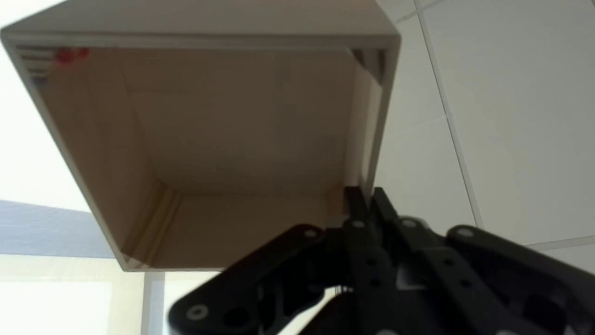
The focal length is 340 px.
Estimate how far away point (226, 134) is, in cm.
21.4
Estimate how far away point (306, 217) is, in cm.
23.1
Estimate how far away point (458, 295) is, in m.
0.083
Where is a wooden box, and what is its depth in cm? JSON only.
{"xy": [211, 99], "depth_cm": 19.8}
